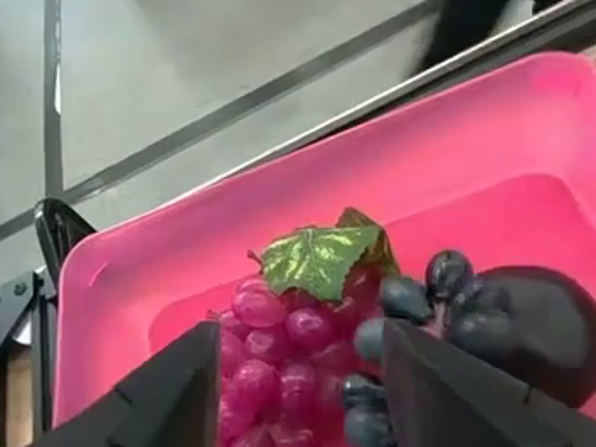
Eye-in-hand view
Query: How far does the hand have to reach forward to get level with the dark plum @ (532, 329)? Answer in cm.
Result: The dark plum @ (532, 329): 7.2 cm.
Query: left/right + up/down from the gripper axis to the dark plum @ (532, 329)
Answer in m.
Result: Shift 0.087 m to the right and 0.037 m down.
